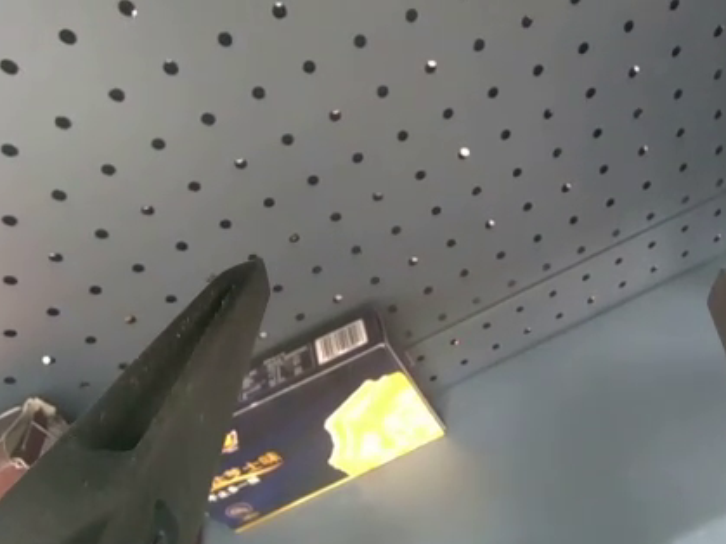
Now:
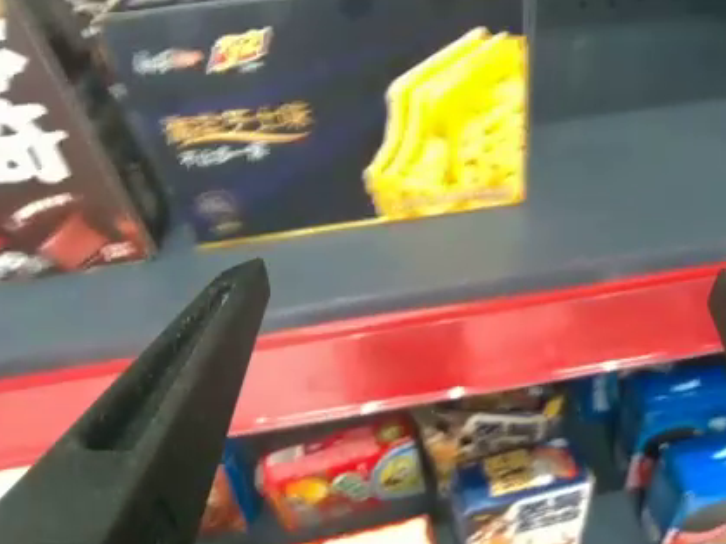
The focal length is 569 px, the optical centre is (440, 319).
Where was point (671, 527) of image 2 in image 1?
out of view
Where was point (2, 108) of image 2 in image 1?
out of view
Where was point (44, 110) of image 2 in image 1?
out of view
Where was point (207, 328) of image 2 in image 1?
on the gripper
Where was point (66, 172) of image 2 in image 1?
out of view
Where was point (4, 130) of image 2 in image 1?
out of view
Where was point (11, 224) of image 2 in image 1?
out of view
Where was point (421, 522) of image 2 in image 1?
out of view
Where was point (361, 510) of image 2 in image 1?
out of view
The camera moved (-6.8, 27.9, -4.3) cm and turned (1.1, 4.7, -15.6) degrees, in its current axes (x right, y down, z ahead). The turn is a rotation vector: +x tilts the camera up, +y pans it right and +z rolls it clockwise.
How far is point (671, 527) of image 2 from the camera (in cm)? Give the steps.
Match in image 1: out of view, so can't triangulate
Depth by eye ≈ 54.1 cm
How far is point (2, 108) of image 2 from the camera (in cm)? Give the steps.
Match in image 1: out of view, so can't triangulate
Depth by eye ≈ 22.5 cm
